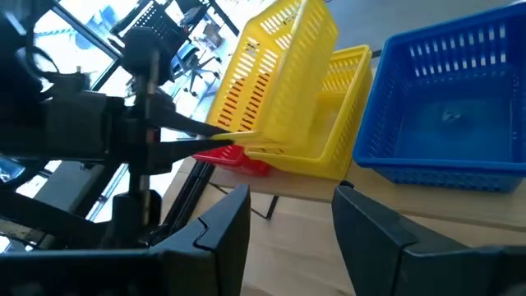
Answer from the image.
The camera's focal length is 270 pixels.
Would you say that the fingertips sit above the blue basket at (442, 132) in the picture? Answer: No.
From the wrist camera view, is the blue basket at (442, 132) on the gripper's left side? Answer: no
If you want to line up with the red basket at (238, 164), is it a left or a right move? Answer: The answer is left.
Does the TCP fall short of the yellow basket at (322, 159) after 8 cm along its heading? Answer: yes
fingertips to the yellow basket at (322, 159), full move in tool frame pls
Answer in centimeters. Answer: In the end effector's own frame, reaching the yellow basket at (322, 159) takes a move of 3.9 cm to the right, 3.9 cm down and 13.0 cm forward.
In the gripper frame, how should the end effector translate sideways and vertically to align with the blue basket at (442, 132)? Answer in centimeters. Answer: Aligning the claw with the blue basket at (442, 132) in gripper coordinates takes 15.9 cm to the right and 2.0 cm down.
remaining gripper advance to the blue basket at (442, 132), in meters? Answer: Approx. 0.153 m.
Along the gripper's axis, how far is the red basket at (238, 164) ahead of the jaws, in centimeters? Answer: Close to 22.8 cm.
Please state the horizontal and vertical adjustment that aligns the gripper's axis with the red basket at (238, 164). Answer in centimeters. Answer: The alignment correction needed for the red basket at (238, 164) in the gripper frame is 5.0 cm to the left and 8.7 cm down.
